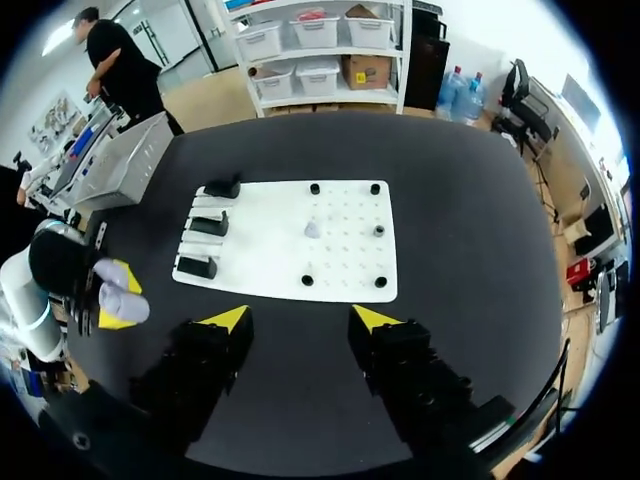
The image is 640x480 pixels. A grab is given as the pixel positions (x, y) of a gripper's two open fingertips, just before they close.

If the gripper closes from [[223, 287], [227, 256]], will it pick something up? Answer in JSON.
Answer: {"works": false, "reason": "slips"}

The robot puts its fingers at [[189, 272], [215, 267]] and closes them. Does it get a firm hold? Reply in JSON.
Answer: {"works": false, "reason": "too_narrow"}

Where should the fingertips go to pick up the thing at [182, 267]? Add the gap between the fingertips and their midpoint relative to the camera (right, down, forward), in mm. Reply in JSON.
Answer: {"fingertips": [[199, 285], [204, 254]], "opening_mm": 43, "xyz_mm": [-138, 48, 251]}

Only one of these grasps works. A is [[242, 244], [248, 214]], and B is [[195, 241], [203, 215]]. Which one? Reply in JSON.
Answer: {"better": "B", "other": "misses"}

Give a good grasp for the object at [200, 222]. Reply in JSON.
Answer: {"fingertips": [[210, 243], [218, 215]]}

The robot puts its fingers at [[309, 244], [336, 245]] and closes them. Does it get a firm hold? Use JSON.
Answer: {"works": false, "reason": "misses"}

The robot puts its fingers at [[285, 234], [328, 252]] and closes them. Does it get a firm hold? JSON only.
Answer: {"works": false, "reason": "misses"}

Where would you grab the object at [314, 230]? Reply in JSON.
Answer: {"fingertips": [[311, 245], [312, 220]]}

